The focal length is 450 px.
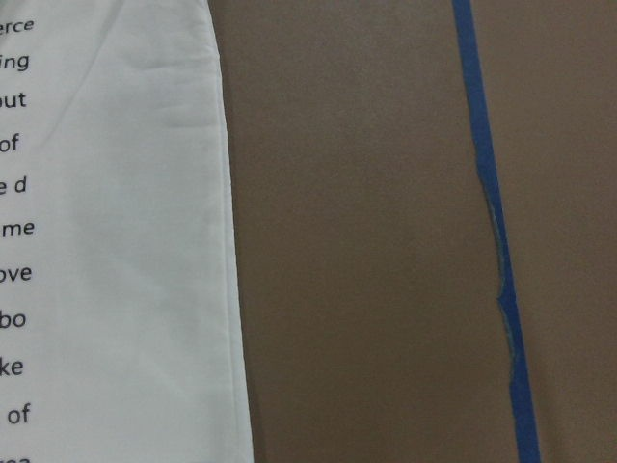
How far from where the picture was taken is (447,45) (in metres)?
0.24

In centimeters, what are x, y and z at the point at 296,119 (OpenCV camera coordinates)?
(-0.7, -5.8, 23.4)

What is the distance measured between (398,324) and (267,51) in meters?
0.16

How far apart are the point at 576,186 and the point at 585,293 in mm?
54

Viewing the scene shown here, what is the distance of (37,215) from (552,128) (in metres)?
0.27

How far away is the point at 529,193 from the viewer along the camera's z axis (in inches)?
8.88

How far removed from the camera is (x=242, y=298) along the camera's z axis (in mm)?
219

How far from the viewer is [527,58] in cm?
23.7

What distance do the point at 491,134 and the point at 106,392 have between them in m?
0.23

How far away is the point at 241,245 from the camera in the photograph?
22.4 cm

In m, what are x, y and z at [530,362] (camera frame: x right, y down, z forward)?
(0.105, 0.063, 0.212)

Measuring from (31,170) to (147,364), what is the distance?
0.12m

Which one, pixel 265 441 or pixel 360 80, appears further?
pixel 360 80

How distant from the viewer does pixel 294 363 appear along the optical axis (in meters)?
0.21

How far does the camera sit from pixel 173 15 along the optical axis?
0.24m

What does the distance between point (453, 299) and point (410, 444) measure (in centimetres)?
7.1

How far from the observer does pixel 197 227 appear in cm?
22.4

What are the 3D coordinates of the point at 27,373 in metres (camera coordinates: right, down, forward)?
(-0.136, 0.069, 0.213)

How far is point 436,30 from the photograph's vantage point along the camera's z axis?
24.0 cm

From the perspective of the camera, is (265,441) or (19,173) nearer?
(265,441)
